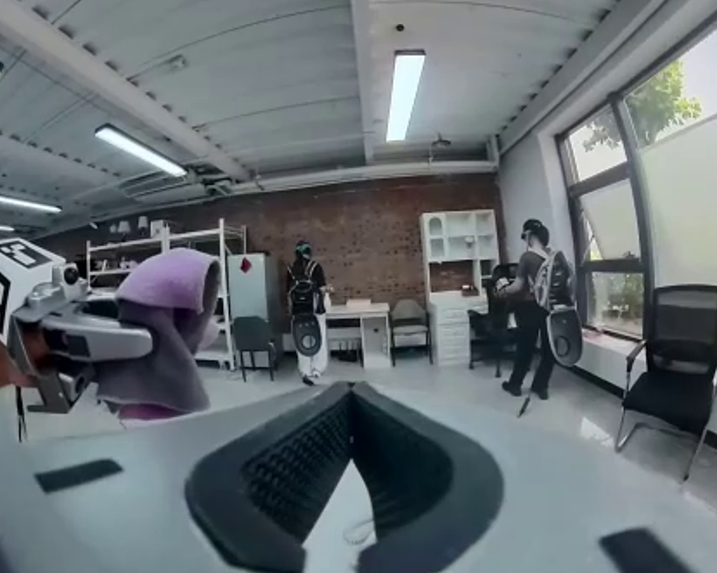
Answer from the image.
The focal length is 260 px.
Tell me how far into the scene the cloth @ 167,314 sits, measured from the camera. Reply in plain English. Somewhere near 0.19 meters.
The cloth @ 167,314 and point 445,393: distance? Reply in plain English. ~2.68 meters
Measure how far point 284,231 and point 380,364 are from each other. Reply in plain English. Around 2.40 meters.
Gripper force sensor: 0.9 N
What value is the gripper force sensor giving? The gripper force sensor reads 0.9 N.
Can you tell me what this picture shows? A wide-angle view of a room with a brick back wall, desks, chairs and shelves, where two people wearing backpacks stand in the background and a gripper on the left holds a purple and grey cloth.
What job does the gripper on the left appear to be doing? It seems to be holding or moving a purple and grey cloth.
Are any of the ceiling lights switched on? Yes, they are lit.
